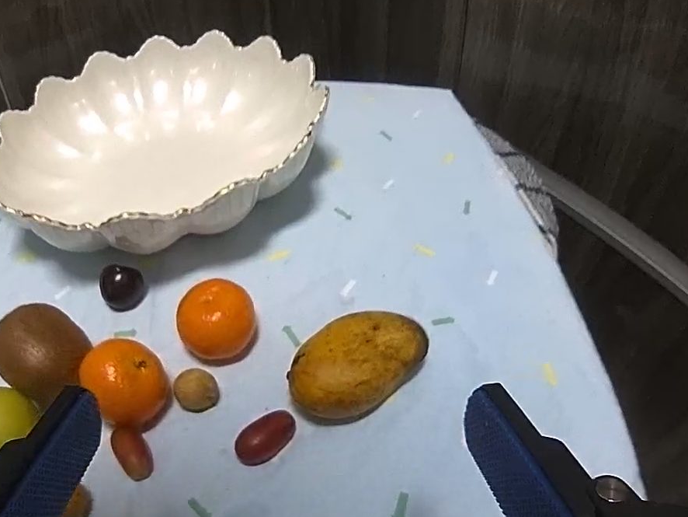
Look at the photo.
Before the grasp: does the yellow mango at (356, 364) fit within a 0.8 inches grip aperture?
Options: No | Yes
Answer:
No
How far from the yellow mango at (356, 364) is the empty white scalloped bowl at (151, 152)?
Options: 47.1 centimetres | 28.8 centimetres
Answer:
28.8 centimetres
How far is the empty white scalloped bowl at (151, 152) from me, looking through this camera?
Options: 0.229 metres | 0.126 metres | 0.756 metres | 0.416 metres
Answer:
0.416 metres
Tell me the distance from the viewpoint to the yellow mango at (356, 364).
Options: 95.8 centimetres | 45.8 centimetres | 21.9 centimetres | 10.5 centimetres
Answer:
21.9 centimetres
